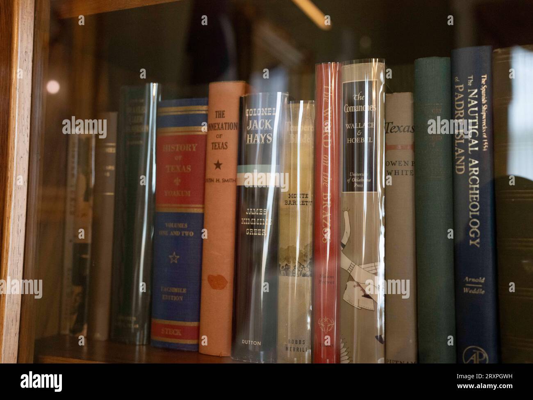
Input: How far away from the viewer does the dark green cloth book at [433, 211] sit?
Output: about 50.4 cm
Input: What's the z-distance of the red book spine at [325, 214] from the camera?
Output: about 51.6 cm
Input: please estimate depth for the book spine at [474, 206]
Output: about 49.4 cm
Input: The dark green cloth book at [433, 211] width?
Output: about 2.8 cm
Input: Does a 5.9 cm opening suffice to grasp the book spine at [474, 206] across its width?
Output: yes
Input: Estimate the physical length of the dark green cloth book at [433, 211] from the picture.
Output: about 23.5 cm
